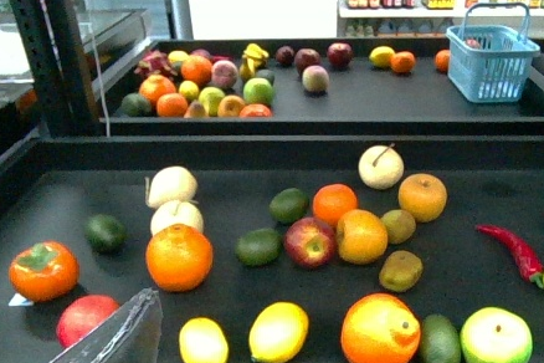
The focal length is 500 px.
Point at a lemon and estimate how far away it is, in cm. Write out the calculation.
Pixel: (278, 332)
Endpoints: (249, 333), (308, 333)
Span in pixels = 308 − 249 = 59 px
Actual span ≈ 7.4 cm
Depth = focal length × actual span / span in pixels = 500 × 7.4 / 59 = 62.7 cm
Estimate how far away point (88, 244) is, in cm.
82.4
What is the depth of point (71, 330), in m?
0.58
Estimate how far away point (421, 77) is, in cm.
156.6
